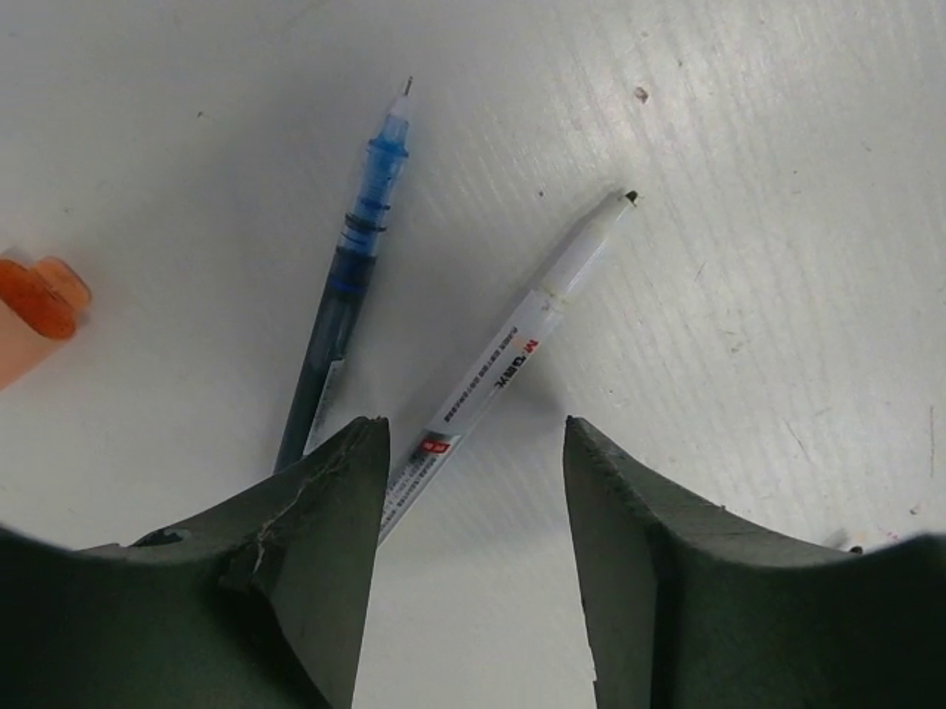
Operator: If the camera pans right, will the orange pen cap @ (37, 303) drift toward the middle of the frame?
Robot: No
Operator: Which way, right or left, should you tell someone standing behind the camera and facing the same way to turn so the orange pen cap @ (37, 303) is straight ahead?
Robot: Left
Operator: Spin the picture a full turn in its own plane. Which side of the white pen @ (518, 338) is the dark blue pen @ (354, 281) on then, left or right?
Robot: Left
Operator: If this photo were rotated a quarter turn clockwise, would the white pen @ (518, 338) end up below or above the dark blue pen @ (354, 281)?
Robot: Below
